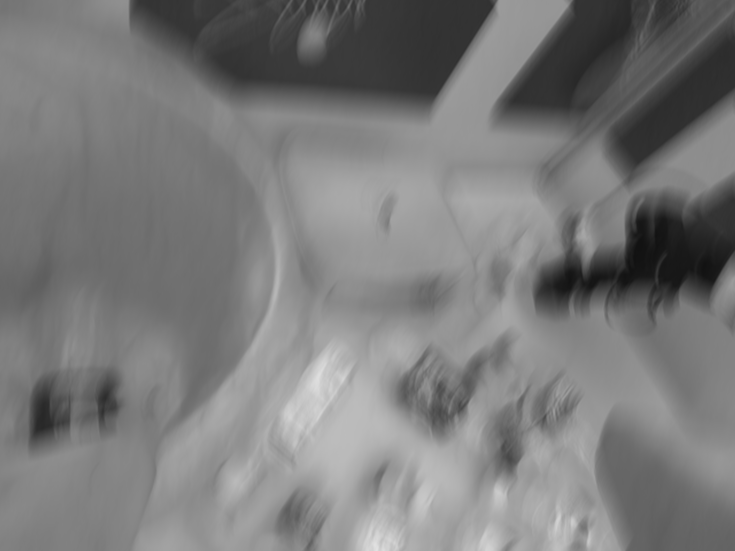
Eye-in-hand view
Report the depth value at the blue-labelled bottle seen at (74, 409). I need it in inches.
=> 14.9
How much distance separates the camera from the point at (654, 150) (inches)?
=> 32.1
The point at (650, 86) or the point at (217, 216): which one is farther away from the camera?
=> point at (650, 86)
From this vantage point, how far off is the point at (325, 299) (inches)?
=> 21.4
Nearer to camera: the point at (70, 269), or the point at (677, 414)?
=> point at (70, 269)
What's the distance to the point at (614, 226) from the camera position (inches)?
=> 35.1
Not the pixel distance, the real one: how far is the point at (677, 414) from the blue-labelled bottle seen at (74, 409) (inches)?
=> 34.0
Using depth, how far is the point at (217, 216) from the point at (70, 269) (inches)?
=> 7.6
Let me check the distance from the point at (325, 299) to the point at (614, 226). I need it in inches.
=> 25.8
